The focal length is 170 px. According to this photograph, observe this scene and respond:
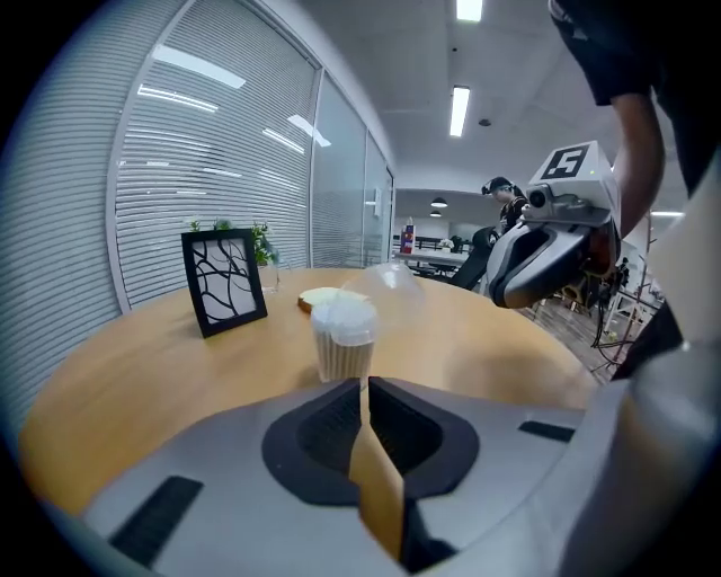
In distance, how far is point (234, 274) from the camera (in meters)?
0.23

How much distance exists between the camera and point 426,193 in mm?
3674

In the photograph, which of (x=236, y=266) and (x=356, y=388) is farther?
(x=236, y=266)

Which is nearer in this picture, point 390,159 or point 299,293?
point 299,293

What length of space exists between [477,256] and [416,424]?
4.210ft

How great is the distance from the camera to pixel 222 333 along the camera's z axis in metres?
0.21

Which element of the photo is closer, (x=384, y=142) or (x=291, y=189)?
(x=291, y=189)

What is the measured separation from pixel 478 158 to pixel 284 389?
190.94 inches

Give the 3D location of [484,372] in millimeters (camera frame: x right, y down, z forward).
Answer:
(143, 98, 164)

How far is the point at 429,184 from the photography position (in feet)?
11.13

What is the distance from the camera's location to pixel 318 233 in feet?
4.08

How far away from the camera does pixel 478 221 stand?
3.60 meters

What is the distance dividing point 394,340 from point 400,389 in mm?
148

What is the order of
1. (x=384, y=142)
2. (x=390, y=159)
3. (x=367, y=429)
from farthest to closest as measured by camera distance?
1. (x=390, y=159)
2. (x=384, y=142)
3. (x=367, y=429)

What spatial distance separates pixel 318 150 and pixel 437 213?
3.65 meters

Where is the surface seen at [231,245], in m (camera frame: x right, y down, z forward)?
(-0.209, -0.071, 0.224)

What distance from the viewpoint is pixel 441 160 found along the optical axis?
3.09 m

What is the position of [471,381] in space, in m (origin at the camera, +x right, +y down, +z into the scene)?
(0.117, 0.100, 0.154)

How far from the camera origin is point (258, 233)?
263 millimetres

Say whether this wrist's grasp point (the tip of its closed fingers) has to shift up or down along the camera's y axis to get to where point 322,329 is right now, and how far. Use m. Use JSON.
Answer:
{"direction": "up", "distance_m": 0.023}

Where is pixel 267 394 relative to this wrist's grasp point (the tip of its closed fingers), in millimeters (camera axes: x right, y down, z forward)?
(-98, 45, 22)

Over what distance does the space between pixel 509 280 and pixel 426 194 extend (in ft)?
14.75

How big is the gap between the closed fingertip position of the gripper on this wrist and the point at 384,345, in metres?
0.12

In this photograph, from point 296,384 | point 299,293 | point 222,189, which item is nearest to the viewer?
point 296,384

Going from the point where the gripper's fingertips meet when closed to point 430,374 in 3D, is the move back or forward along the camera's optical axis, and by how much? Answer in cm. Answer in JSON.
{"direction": "forward", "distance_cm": 5.9}

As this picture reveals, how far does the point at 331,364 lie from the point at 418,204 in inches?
179.08

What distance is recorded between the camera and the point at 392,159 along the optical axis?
10.437ft
